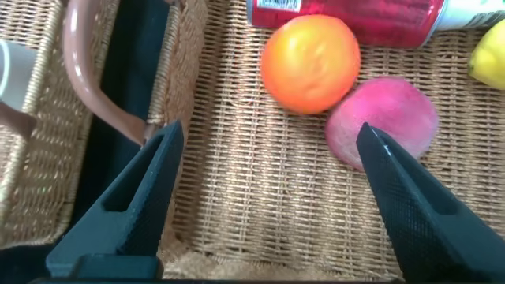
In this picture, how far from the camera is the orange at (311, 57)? Somewhere near 17.6 cm.
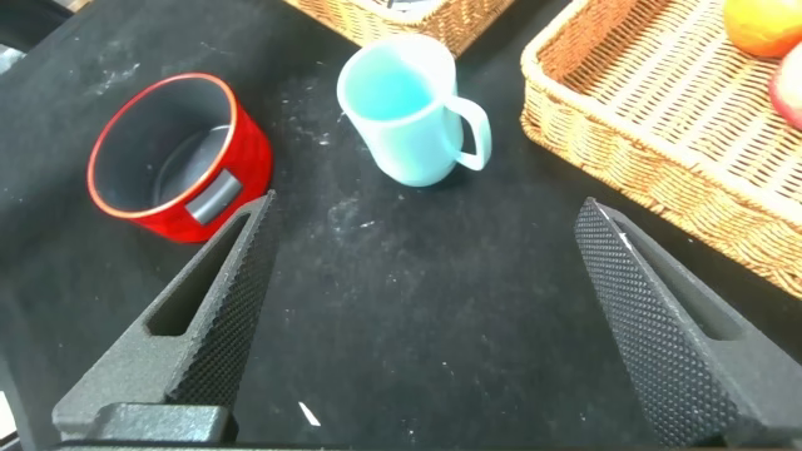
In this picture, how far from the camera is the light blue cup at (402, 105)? Somewhere near 31.5 cm.
